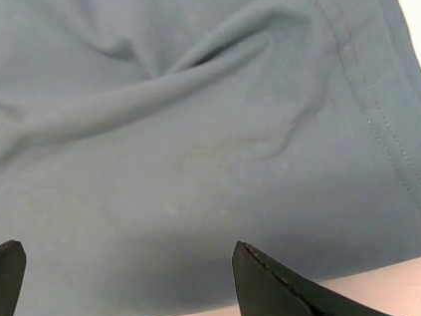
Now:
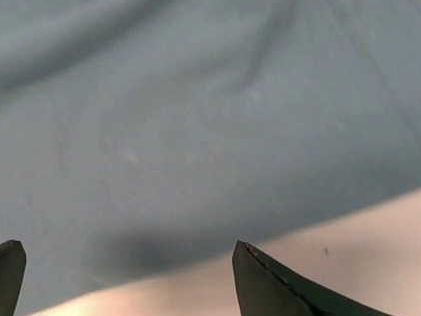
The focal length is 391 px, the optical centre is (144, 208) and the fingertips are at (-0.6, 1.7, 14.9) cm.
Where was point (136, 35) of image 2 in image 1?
[183, 110]
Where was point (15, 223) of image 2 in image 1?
[57, 259]
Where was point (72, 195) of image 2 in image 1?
[113, 238]
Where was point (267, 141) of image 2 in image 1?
[293, 203]
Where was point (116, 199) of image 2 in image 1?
[154, 244]
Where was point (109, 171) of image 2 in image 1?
[149, 219]
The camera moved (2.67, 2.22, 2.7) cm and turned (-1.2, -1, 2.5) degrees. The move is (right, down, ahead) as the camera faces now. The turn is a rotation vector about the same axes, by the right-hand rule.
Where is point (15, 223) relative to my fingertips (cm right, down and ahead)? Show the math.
Match in image 1: (57, 259)
Lens distortion: small
Corrected for the turn = (57, 259) rotated by (1.2, 1, -2.5) degrees = (66, 254)
Disparity in x = 66 - 15 = 51 px
Pixels from centre = 66 - 144 = -78 px
Depth = (focal length * move right - pixels from centre * move ahead) / disparity = (391 * 2.67 - (-78) * 2.7) / 51 = (1043.97 - (-210.6)) / 51 = 1254.57 / 51 = 24.6 cm
Right of the camera = (x - centre x) * depth / focal length = (15 - 144) * 24.6 / 391 = -8.1 cm
Down from the camera = (y - centre y) * depth / focal length = (223 - 208) * 24.6 / 391 = 0.9 cm
Offset = (right, down, depth) - fingertips = (-8.1, 0.9, 24.6) - (-0.6, 1.7, 14.9) = (-7.5, -0.8, 9.7) cm
Would closing now pinch that exact spot? no
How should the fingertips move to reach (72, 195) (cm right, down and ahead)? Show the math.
Match in image 1: (113, 238)
Lens distortion: small
Corrected for the turn = (113, 238) rotated by (1.2, 1, -2.5) degrees = (121, 231)
Disparity in x = 121 - 72 = 49 px
Pixels from centre = 121 - 144 = -23 px
Depth = (focal length * move right - pixels from centre * move ahead) / disparity = (391 * 2.67 - (-23) * 2.7) / 49 = (1043.97 - (-62.1)) / 49 = 1106.07 / 49 = 22.6 cm
Right of the camera = (x - centre x) * depth / focal length = (72 - 144) * 22.6 / 391 = -4.2 cm
Down from the camera = (y - centre y) * depth / focal length = (195 - 208) * 22.6 / 391 = -0.8 cm
Offset = (right, down, depth) - fingertips = (-4.2, -0.8, 22.6) - (-0.6, 1.7, 14.9) = (-3.6, -2.5, 7.7) cm
Would closing now pinch that exact spot? no
